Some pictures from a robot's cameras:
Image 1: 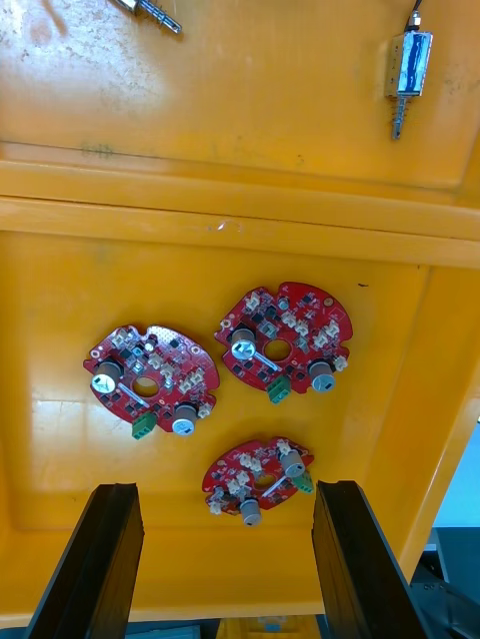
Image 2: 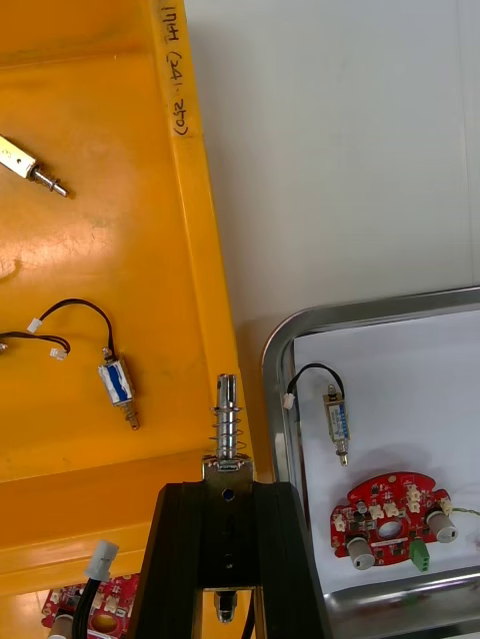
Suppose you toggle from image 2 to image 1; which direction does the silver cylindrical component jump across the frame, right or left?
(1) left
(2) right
(1) left
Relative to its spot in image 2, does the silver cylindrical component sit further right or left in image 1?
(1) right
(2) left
(2) left
